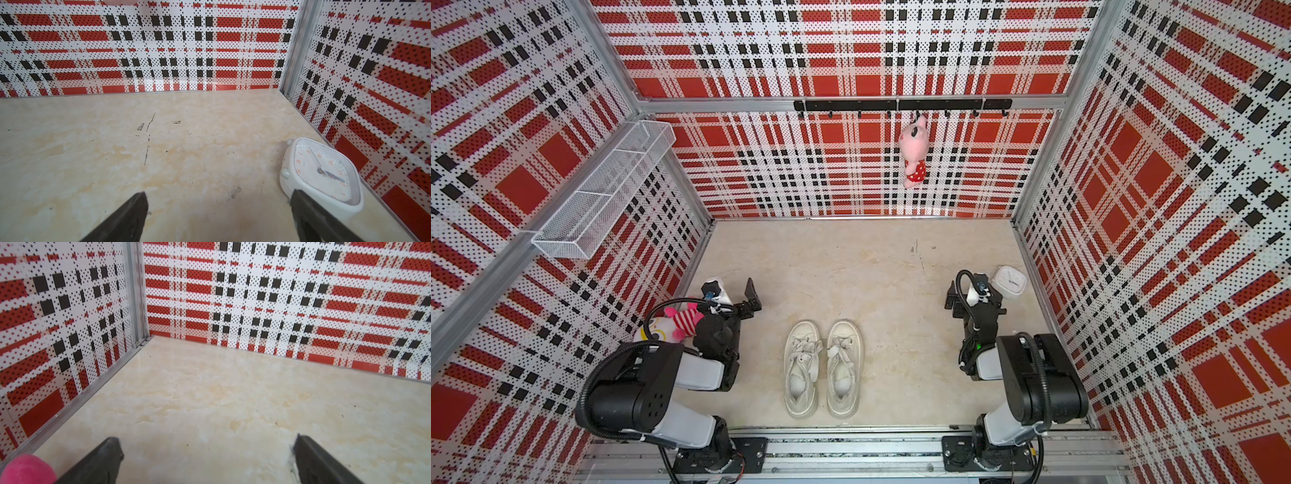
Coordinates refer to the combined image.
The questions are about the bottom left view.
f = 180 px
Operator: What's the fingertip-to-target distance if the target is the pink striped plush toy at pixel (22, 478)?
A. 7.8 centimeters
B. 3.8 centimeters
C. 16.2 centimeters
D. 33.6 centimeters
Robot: C.
